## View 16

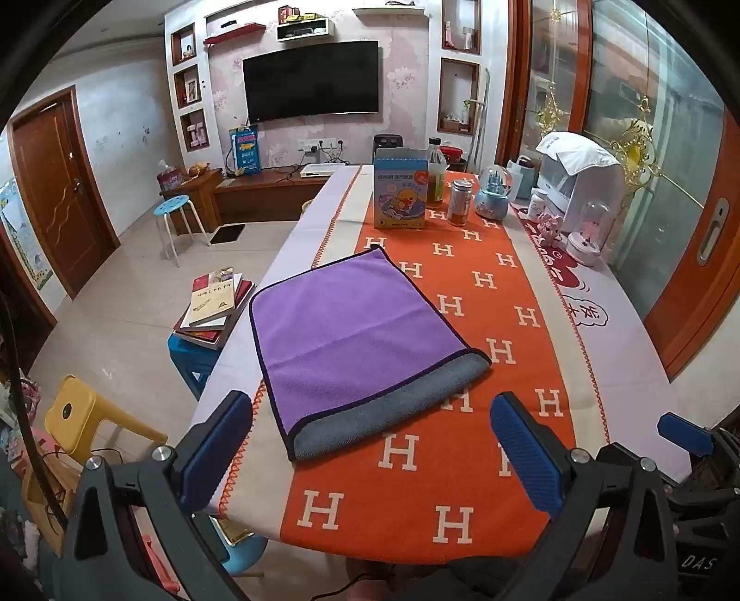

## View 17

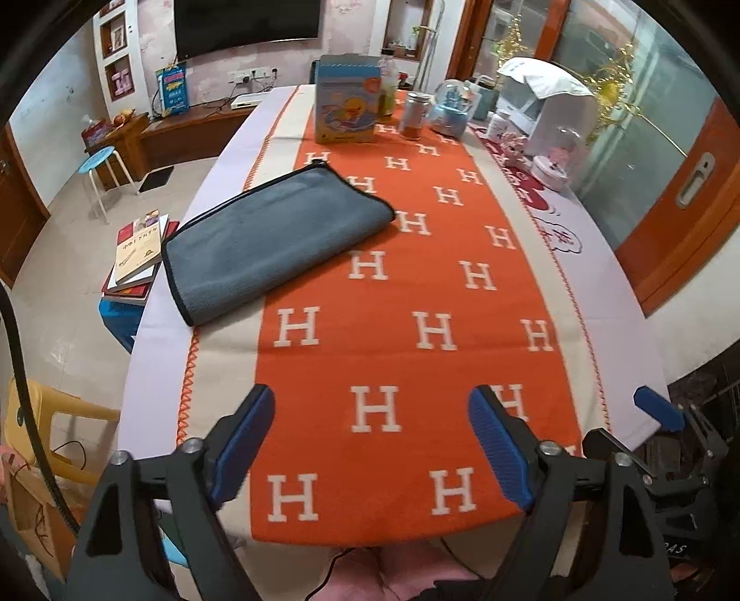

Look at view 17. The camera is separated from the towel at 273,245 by thirty-three centimetres.
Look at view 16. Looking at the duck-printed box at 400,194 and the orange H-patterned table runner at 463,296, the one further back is the duck-printed box.
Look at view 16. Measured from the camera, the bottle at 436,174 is sixty-eight centimetres away.
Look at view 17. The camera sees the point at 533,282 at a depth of thirty-eight centimetres.
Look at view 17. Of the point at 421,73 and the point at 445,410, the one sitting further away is the point at 421,73.
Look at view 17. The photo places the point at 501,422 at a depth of eight centimetres.
